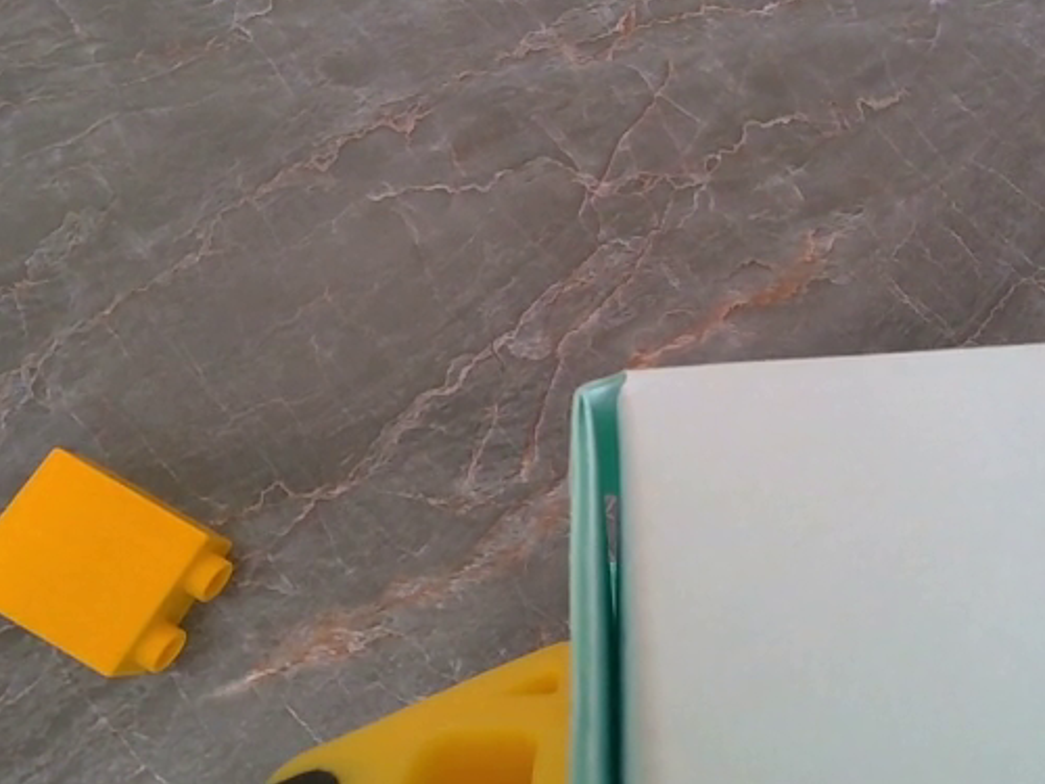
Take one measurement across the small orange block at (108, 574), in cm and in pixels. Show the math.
Physical span ≈ 4.1 cm
Edge pixels: (4, 512), (182, 618)
Span in the image = √((182 − 4)² + (618 − 512)²) = 207 px
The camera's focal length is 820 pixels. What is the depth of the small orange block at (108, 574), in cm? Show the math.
Distance from the camera = focal length × physical span ÷ span in the image = 820 × 4.1 ÷ 207 = 16.2 cm
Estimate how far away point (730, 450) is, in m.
0.055
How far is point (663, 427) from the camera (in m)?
0.056
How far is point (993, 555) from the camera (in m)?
0.050
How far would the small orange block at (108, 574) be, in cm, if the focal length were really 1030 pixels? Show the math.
Distance from the camera = focal length × physical span ÷ span in the image = 1030 × 4.1 ÷ 207 = 20.4 cm
